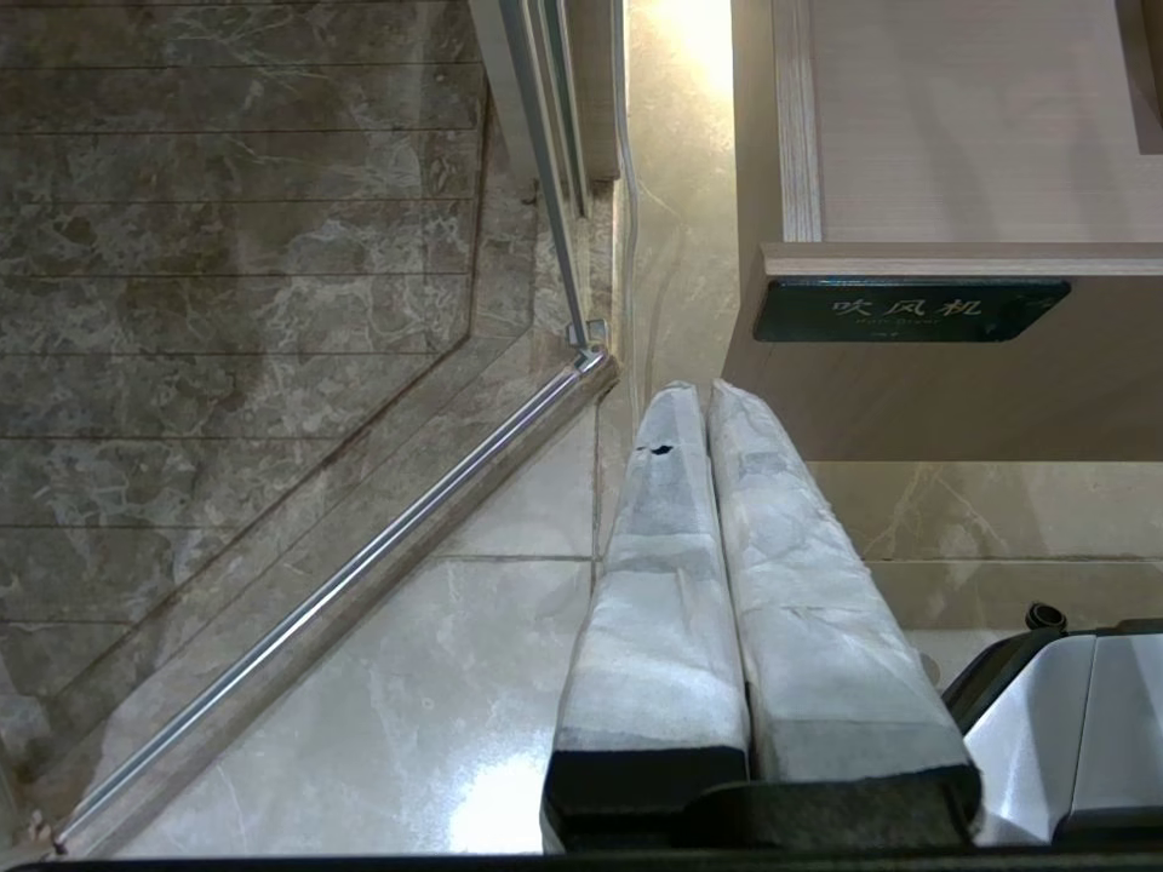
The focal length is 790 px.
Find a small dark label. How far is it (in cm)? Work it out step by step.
Location: (818, 310)
Edges: (761, 310), (1047, 310)
Size in pixels = 1047 - 761 = 286 px
Real size: about 9.4 cm
Distance from the camera = focal length * real size / size in pixels = 790 * 9.4 / 286 = 26.0 cm
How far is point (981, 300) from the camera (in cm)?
25.1
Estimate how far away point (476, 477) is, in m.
0.644
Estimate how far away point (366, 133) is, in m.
0.747
